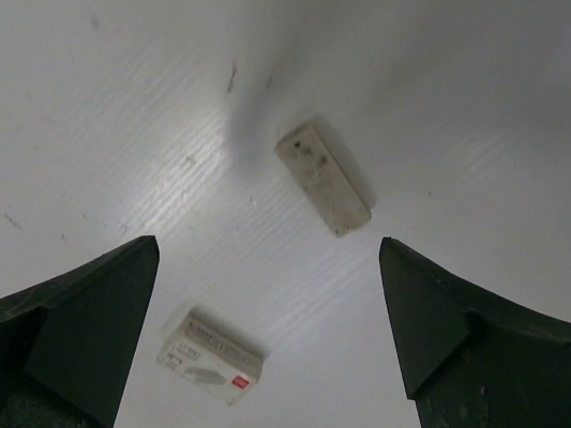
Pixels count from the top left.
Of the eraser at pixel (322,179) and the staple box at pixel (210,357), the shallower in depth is the eraser.
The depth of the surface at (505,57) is 17.4 centimeters.
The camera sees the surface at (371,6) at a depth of 16.9 centimeters.
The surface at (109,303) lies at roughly 11.1 centimeters from the camera.
